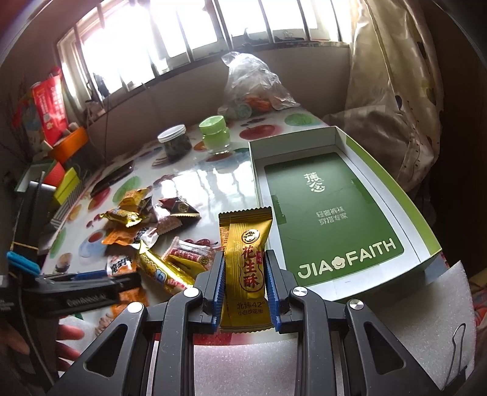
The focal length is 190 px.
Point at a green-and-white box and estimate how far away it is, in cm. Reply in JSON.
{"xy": [347, 230], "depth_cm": 16.4}
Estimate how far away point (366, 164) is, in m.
0.20
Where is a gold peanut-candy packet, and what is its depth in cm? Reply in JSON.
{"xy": [244, 230], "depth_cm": 11.9}
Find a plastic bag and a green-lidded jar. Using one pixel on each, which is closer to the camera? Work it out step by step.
Plastic bag: pixel (254, 91), depth: about 42.4 cm
Green-lidded jar: pixel (215, 132), depth: about 33.6 cm
Comparison: 33.6 < 42.4
Closer: green-lidded jar
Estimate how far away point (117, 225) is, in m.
0.27
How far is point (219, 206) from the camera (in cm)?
24.1
